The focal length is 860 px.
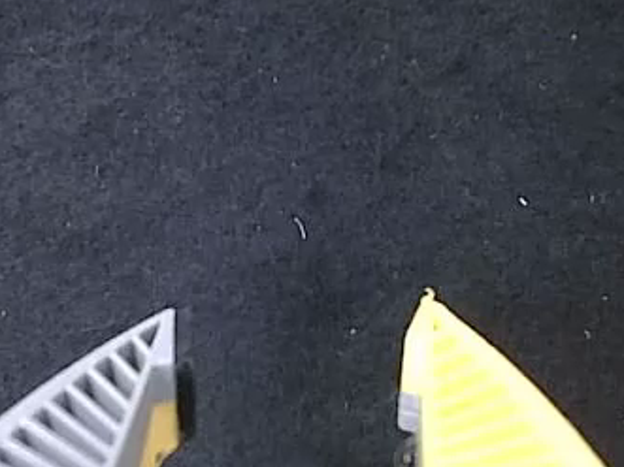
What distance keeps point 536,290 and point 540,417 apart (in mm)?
61

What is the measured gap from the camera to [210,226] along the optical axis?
170 mm

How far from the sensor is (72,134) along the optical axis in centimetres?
17.6

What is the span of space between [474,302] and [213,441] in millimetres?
55

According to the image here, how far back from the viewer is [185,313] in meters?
0.166

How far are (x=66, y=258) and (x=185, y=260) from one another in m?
0.024

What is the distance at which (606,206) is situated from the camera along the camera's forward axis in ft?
0.561

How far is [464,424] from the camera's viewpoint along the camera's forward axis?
0.109 meters

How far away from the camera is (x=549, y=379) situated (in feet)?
0.533

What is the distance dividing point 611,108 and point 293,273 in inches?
2.82

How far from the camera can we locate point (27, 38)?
0.182 meters

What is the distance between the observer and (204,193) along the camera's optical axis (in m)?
0.172

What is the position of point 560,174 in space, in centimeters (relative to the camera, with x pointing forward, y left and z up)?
(17.3, -4.8, 1.2)

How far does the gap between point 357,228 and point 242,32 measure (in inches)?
1.96

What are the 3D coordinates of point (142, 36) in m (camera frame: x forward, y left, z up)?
(0.182, 0.037, 0.043)

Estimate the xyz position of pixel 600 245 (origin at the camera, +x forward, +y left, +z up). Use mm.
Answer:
(169, -54, -2)

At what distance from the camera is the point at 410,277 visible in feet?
0.548
